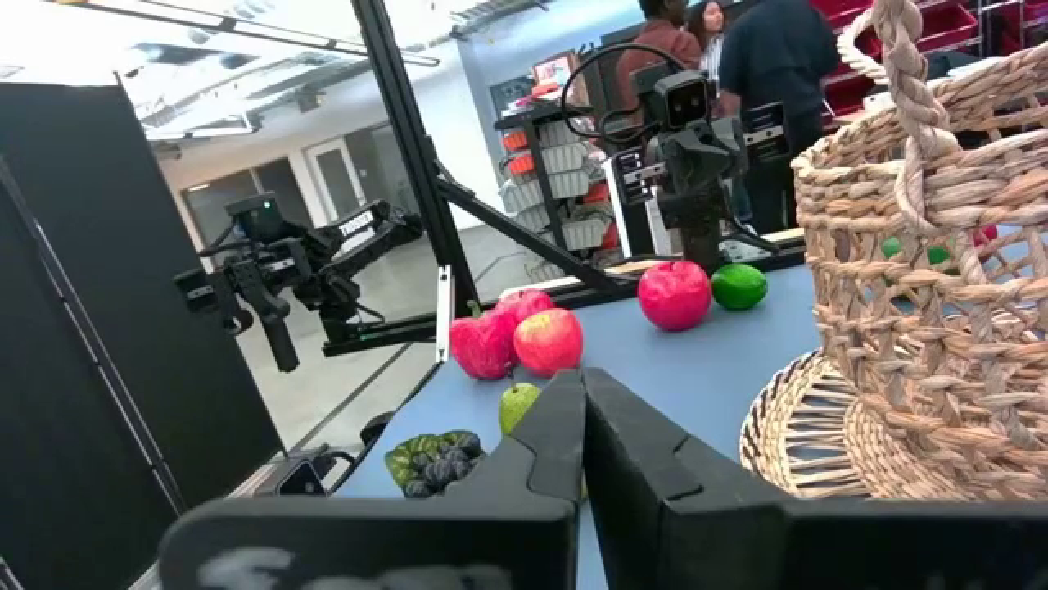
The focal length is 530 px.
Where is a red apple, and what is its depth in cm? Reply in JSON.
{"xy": [675, 295], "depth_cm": 55.0}
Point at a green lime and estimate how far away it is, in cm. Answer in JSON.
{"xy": [740, 284], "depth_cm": 57.3}
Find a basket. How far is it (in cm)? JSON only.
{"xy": [934, 325], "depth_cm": 19.7}
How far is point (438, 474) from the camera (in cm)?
38.8
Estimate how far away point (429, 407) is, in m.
0.578
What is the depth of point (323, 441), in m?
2.523
